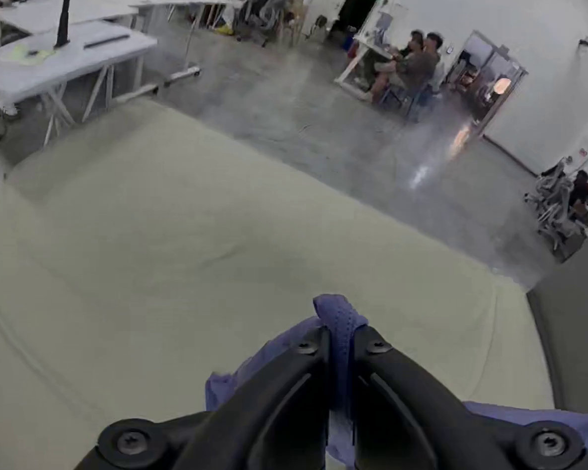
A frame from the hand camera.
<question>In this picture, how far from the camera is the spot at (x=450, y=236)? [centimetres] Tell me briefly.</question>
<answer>The range from the camera to the spot at (x=450, y=236) is 213.6 cm.</answer>
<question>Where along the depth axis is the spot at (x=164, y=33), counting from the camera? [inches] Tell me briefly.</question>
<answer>Measured from the camera, the spot at (x=164, y=33) is 110.6 in away.</answer>
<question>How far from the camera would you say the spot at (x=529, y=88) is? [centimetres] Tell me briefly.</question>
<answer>Seen from the camera, the spot at (x=529, y=88) lies at a depth of 440.4 cm.</answer>
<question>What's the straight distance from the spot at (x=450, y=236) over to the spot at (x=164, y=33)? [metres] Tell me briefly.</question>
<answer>Taking depth into account, the spot at (x=450, y=236) and the spot at (x=164, y=33) are 4.038 m apart.</answer>
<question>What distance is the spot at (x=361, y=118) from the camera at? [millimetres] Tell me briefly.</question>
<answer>Relative to the camera, the spot at (x=361, y=118) sits at a depth of 3074 mm.</answer>
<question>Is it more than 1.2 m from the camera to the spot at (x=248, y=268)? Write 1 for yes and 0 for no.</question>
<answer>0</answer>
